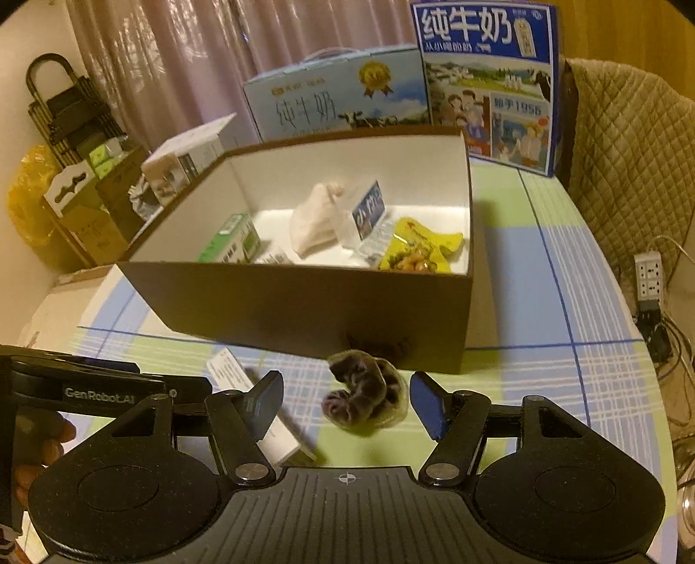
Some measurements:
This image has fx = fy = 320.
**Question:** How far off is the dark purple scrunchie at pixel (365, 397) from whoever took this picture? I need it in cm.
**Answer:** About 22.9 centimetres.

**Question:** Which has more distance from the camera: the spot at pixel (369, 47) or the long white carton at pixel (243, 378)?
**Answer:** The spot at pixel (369, 47).

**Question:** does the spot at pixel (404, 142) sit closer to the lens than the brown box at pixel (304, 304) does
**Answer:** No.

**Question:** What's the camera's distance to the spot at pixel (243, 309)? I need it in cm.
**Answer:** About 26.9 centimetres.

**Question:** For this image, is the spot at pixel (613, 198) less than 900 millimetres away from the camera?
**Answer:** Yes.

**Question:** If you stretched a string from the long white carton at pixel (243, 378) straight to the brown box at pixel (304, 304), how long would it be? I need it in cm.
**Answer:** About 8.6 centimetres.

